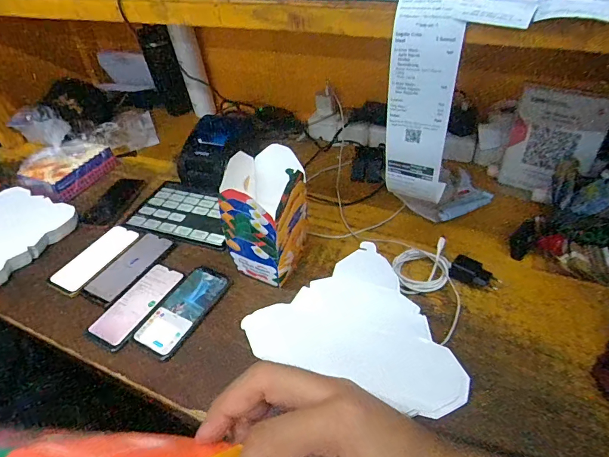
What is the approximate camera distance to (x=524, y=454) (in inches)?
17.86

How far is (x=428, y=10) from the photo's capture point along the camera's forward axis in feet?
1.422

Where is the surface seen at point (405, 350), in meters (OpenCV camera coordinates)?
(0.140, 0.170, 0.541)

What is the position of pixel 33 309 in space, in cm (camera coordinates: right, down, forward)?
(-45.8, 13.7, 65.8)

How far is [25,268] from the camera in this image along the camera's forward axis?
73.9cm

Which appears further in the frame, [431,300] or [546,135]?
[546,135]

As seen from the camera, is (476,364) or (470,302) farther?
(470,302)

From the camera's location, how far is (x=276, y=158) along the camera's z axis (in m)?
0.611

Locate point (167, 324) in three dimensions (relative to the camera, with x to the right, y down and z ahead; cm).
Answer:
(-21.5, 15.0, 61.0)

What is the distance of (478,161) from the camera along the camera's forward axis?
0.858 m

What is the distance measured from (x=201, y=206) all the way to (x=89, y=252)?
0.757 feet

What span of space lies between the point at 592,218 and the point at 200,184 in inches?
29.68

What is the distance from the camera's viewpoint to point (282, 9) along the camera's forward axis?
20.45 inches

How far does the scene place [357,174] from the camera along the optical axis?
0.848m

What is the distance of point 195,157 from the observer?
87.0 centimetres

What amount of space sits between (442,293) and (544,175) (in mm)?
341

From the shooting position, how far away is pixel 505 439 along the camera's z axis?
46.8cm

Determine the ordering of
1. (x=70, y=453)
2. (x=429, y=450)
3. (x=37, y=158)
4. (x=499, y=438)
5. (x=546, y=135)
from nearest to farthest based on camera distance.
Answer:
(x=70, y=453) < (x=429, y=450) < (x=499, y=438) < (x=546, y=135) < (x=37, y=158)

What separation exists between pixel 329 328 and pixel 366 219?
304 millimetres

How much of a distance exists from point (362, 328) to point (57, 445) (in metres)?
0.414

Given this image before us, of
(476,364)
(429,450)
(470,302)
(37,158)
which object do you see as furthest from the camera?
(37,158)

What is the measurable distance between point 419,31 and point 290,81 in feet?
1.923

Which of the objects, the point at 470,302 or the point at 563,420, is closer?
the point at 563,420
